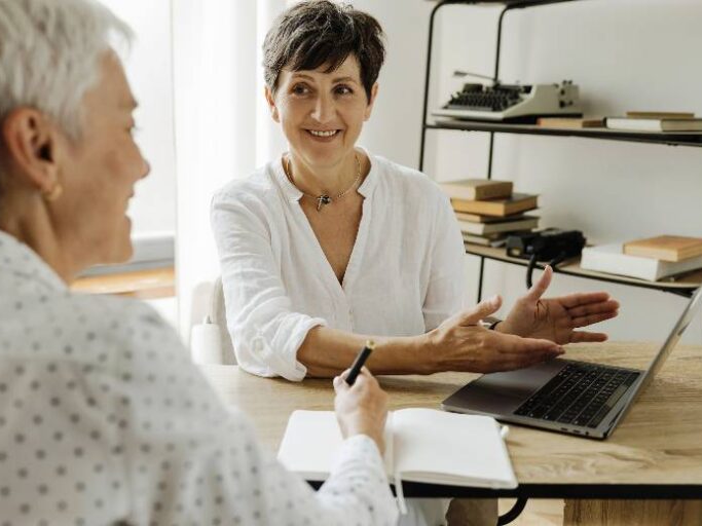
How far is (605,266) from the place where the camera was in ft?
8.56

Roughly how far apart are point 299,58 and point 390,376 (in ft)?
2.25

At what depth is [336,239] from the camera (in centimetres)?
190

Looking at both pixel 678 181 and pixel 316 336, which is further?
pixel 678 181

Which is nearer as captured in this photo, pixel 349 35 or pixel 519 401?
pixel 519 401

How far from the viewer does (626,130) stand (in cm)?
251

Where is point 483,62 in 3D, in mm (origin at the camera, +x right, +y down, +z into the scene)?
(495, -751, 3330)

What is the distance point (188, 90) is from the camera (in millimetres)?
2910

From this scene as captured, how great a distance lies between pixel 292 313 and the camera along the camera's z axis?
1.61 m

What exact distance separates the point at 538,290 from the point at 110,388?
1.10 meters

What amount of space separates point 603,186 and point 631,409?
5.60 ft

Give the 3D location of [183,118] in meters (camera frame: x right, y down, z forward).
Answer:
(-0.55, -0.48, 2.92)

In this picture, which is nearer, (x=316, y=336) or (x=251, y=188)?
(x=316, y=336)

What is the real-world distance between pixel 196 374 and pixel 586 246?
2322mm

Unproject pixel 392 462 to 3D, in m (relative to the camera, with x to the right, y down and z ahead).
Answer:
(0.05, 0.26, 1.16)

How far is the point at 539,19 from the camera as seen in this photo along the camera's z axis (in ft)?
10.2

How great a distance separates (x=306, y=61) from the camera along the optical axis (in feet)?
5.93

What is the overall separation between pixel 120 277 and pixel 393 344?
106 inches

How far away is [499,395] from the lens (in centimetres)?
143

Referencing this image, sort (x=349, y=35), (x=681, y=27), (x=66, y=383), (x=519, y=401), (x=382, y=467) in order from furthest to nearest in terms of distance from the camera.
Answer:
(x=681, y=27) → (x=349, y=35) → (x=519, y=401) → (x=382, y=467) → (x=66, y=383)

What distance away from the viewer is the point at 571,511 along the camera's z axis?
1.58 meters

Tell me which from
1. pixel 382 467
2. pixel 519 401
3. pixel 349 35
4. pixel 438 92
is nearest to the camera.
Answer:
pixel 382 467

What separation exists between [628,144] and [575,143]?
0.20 metres
